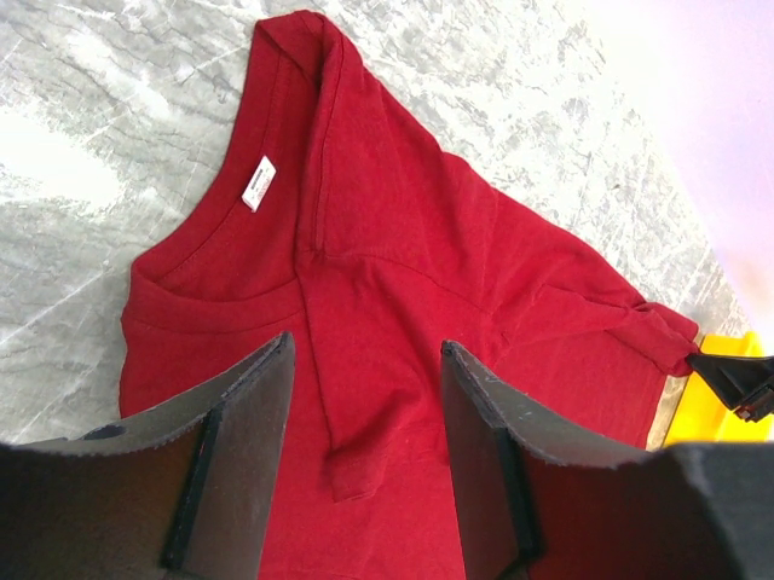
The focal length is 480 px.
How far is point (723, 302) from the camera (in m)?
0.742
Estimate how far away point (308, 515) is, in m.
0.317
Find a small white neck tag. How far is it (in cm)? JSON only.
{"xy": [264, 174], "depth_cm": 26.3}
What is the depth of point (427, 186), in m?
0.334
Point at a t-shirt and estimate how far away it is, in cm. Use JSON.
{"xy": [377, 250], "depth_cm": 31.2}
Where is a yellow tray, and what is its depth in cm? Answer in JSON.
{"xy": [703, 419], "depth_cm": 64.9}
